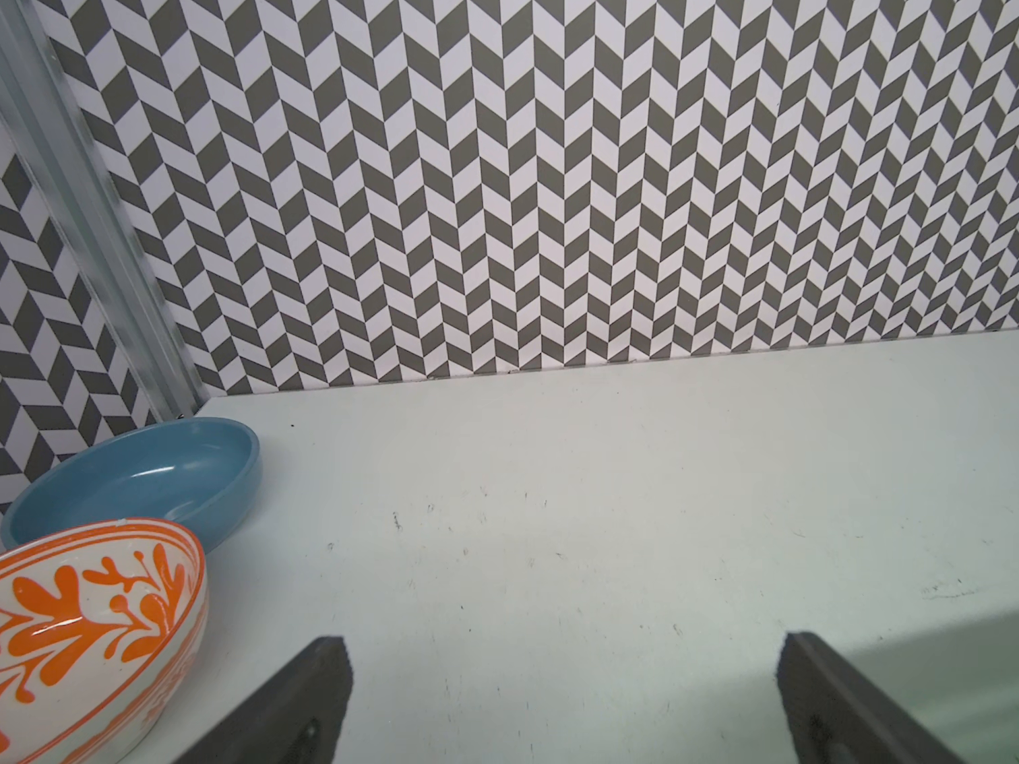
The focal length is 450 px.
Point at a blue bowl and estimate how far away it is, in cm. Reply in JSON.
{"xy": [177, 470], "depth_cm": 33.4}
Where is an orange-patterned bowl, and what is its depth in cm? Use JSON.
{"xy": [34, 664], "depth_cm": 21.8}
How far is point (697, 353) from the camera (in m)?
0.52
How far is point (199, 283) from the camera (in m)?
0.41
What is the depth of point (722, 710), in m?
0.21
